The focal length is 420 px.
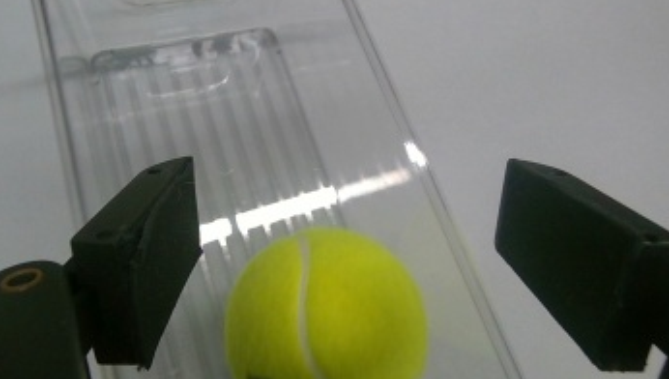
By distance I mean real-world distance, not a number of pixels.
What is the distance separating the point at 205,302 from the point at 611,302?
0.14 metres

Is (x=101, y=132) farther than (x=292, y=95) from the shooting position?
No

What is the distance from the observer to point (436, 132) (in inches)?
9.11

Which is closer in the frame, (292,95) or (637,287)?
(637,287)

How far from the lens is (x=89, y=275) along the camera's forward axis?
0.07m

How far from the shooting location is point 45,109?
18.1 cm

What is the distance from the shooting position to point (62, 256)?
0.17 m

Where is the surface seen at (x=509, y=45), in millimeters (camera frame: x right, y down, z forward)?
(109, -90, 266)

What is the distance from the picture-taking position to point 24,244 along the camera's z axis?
0.536 ft

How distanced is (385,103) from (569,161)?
11.3cm

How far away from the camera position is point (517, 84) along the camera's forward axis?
258 mm

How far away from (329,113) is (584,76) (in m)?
0.17

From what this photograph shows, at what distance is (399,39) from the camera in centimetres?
24.5

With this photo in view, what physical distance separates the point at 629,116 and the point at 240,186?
9.69 inches

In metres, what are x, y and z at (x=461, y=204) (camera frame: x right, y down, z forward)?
(0.065, 0.007, 0.221)

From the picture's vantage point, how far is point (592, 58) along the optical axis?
28.2cm

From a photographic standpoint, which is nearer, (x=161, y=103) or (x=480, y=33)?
(x=161, y=103)

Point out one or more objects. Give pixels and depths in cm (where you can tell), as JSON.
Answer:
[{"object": "ball", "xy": [327, 323]}, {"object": "tray", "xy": [186, 91], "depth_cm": 20.1}]
